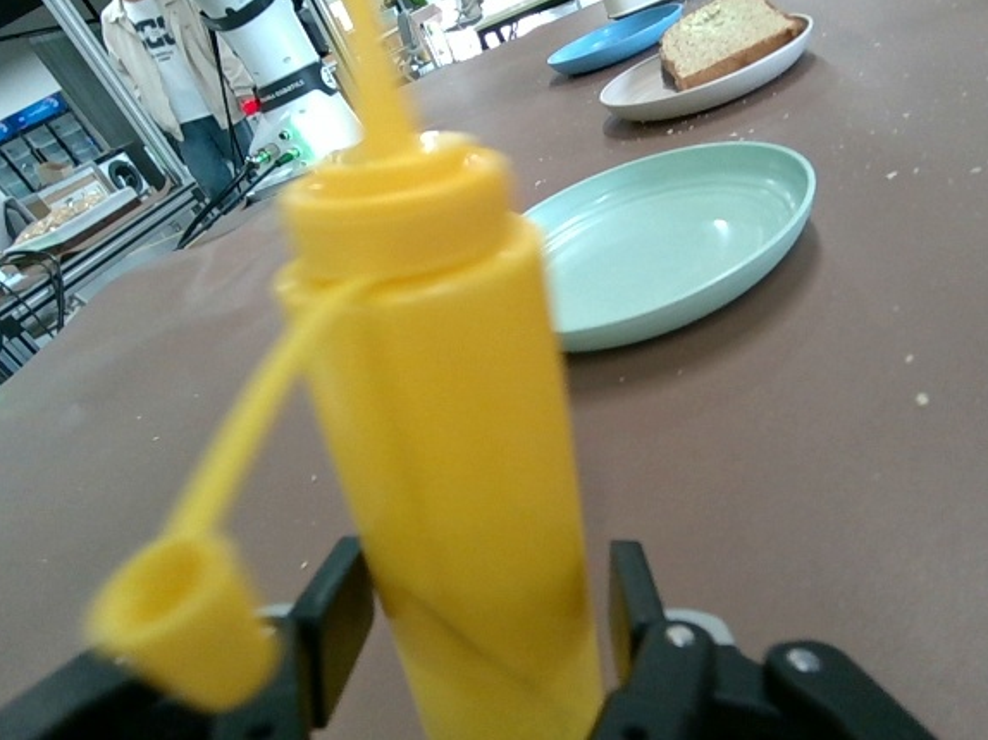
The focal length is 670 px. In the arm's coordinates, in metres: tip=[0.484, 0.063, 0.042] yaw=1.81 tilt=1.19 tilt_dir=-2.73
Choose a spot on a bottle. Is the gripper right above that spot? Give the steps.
Bottle: pixel (438, 386)
Where the gripper would land: (570, 680)
Gap right in the picture ≈ 0.027 m, ignoring height (the point only appears left of the landing spot because of the viewpoint)
Gap up in the picture ≈ -0.033 m, ignoring height (the point only appears above the landing spot because of the viewpoint)
Picture right, in the arm's axes = (cos(yaw), sin(yaw)) = (cos(1.81), sin(1.81)) = (-0.237, 0.972)
Picture up, in the arm's axes = (-sin(yaw), cos(yaw)) = (-0.972, -0.237)
Move = gap right × picture right + gap up × picture up = 0.027 × (-0.237, 0.972) + (-0.033) × (-0.972, -0.237) = (0.026, 0.034) m
Goal = tip + move = (0.484, 0.063) + (0.026, 0.034) = (0.510, 0.097) m
Length of the move = √(0.026² + 0.034²) = 0.043 m
Lined up (within 0.02 m)? 0.043 ≥ 0.02, so no
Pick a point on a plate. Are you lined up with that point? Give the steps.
Plate: pixel (660, 240)
Where the gripper would land: (570, 680)
Gap right in the picture ≈ 0.070 m
Gap up in the picture ≈ 0.245 m
Picture right, in the arm's axes = (cos(yaw), sin(yaw)) = (cos(1.81), sin(1.81)) = (-0.237, 0.972)
Picture up, in the arm's axes = (-sin(yaw), cos(yaw)) = (-0.972, -0.237)
Move = gap right × picture right + gap up × picture up = 0.070 × (-0.237, 0.972) + 0.245 × (-0.972, -0.237) = (-0.255, 0.010) m
Goal = tip + move = (0.484, 0.063) + (-0.255, 0.010) = (0.229, 0.073) m
Length of the move = √((-0.255)² + 0.010²) = 0.255 m
Lined up (within 0.02 m)? 0.255 ≥ 0.02, so no
